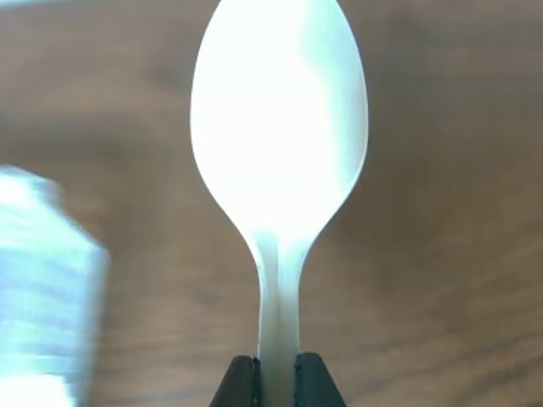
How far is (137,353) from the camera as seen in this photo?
0.278 meters

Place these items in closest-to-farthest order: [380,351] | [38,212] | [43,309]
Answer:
[380,351], [43,309], [38,212]

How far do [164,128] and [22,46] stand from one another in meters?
0.141

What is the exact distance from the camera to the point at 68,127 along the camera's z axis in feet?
1.111

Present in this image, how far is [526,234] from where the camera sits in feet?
0.929

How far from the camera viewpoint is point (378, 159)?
309 millimetres

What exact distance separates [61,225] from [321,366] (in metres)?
0.269

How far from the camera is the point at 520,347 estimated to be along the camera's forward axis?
0.261 meters

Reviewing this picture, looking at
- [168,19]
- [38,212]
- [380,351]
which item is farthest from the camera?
[168,19]

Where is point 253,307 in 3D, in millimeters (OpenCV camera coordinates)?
(-10, 62, 282)

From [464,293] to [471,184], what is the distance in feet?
0.226

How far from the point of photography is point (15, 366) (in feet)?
0.923

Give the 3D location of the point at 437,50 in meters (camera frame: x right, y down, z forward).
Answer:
(0.115, -0.106, 0.334)

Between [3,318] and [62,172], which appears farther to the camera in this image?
[62,172]

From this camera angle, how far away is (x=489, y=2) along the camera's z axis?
34.5 centimetres

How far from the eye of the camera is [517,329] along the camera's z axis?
265 millimetres

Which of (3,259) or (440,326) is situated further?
(3,259)

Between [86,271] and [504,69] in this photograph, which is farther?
[504,69]

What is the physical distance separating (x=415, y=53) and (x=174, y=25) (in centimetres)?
17.8

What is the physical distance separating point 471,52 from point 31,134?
0.313 m

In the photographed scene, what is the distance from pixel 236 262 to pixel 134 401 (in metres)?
0.099

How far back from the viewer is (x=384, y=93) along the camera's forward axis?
32.5 centimetres

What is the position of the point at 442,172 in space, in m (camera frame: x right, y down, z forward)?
(0.107, -0.019, 0.301)
